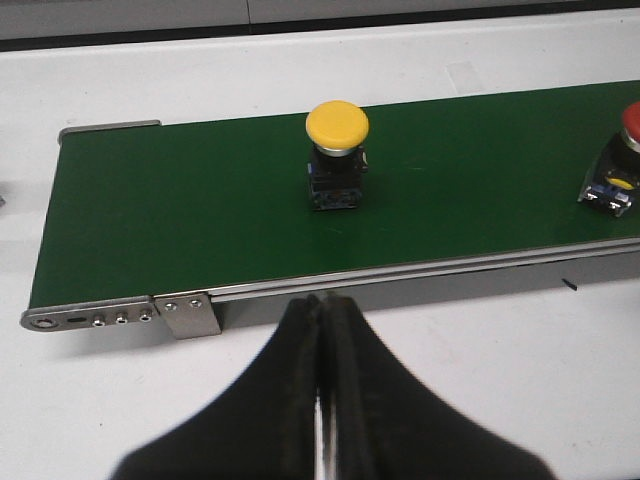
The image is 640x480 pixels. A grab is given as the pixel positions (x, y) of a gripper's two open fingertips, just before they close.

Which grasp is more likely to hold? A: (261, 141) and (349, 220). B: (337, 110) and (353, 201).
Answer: B

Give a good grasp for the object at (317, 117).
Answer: [[289, 152], [380, 156]]

